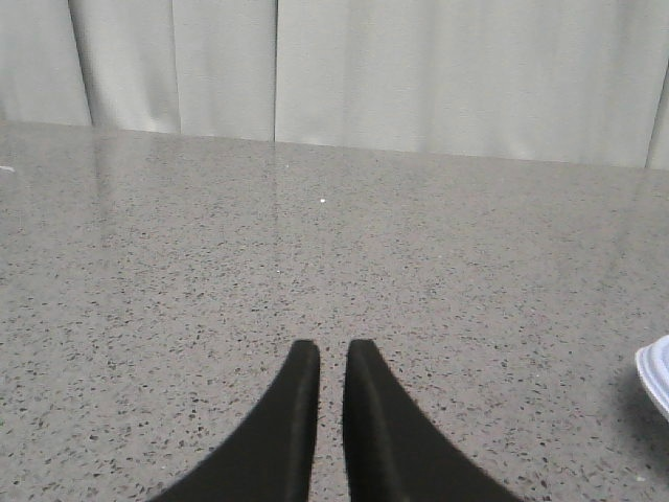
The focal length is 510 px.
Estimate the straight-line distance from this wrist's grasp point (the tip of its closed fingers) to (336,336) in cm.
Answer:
15.8

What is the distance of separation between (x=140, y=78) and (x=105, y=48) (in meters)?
0.051

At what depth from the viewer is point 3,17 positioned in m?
0.612

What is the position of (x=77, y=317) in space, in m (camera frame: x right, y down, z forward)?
(-0.138, 0.047, 0.278)

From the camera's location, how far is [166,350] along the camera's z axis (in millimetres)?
255

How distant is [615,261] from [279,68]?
1.316 feet

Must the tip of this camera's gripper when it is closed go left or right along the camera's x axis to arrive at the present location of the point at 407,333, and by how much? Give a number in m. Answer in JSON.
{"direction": "right", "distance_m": 0.039}

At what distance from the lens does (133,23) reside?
597 millimetres

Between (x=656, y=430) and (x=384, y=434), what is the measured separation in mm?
203

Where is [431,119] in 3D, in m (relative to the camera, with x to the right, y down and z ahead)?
(0.114, -0.131, 0.610)

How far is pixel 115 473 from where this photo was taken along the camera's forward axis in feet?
0.622

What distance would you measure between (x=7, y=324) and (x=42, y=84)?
47.6 cm

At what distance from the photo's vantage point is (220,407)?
0.222 metres

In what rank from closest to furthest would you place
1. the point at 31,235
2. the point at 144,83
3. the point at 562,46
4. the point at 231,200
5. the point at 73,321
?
the point at 73,321, the point at 31,235, the point at 231,200, the point at 562,46, the point at 144,83

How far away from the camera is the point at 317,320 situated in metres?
0.285

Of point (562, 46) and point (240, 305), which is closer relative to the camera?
point (240, 305)

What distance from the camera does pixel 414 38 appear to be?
576mm

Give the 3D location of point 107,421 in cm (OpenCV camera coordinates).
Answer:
(-9.3, 7.8, 21.2)

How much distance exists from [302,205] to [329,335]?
19.1 centimetres

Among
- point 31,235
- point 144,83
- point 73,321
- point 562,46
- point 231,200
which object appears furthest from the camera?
point 144,83

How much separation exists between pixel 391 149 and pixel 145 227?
0.331m

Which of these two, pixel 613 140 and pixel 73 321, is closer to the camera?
pixel 73 321

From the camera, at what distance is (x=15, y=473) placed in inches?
7.37

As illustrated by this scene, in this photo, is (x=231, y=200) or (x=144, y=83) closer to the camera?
(x=231, y=200)

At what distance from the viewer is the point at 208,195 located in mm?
457

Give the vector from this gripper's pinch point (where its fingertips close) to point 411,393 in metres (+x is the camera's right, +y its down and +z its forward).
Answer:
(0.035, 0.041, 0.119)

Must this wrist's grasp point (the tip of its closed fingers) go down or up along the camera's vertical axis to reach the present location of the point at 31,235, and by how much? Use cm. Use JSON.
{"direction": "up", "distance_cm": 2.9}
